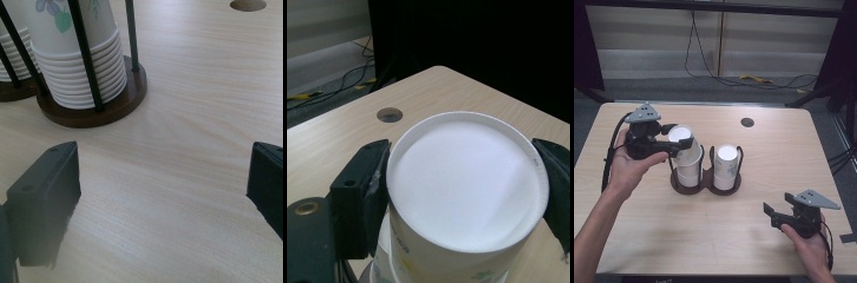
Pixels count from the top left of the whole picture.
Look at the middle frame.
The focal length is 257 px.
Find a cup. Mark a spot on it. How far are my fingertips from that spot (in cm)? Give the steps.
Where the fingertips would meet: pixel (457, 158), depth ≈ 11.4 cm
Cup: pixel (466, 182), depth ≈ 8.4 cm
Ahead = object depth - fingertip depth = 8.4 - 11.4 = -3.0 cm
Right of the fingertips ≈ 0.1 cm
Down from the fingertips ≈ 0.6 cm
Straight-line distance = √(ahead² + right² + down²) = √((-3.0)² + 0.1² + 0.6²) = 3.1 cm
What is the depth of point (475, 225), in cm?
7.7
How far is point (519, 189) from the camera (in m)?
0.083
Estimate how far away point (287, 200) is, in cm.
32.9
